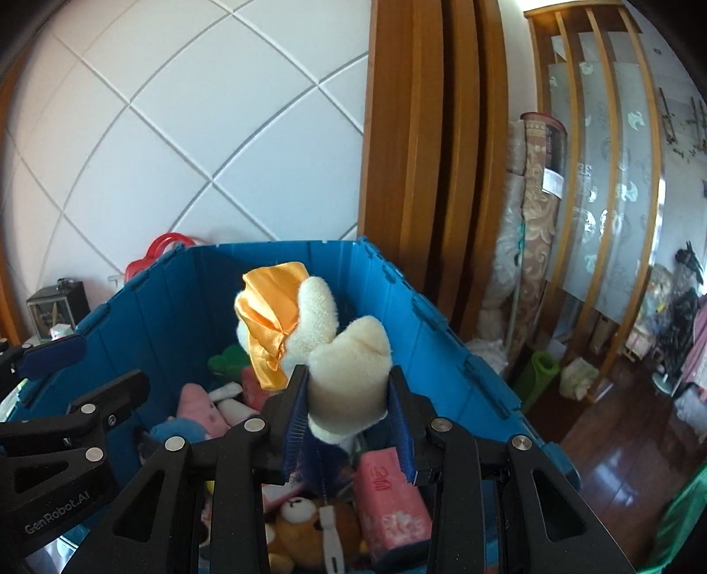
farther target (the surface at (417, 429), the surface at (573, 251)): the surface at (573, 251)
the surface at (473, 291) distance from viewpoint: 90.2 cm
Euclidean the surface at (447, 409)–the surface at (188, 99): 89.2 cm
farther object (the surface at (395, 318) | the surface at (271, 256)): the surface at (271, 256)
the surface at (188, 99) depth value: 50.4 cm
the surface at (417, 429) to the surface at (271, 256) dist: 51.2 cm
